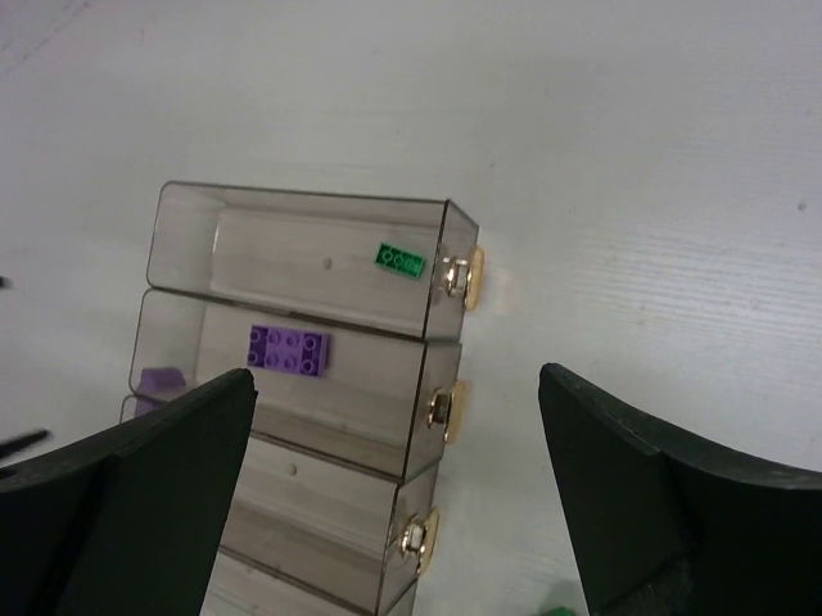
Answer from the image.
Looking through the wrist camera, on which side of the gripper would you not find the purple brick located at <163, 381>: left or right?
Right
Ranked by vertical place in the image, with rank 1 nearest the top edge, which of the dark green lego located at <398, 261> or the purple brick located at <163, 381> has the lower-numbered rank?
The dark green lego
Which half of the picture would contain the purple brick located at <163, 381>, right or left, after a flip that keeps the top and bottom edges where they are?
Right
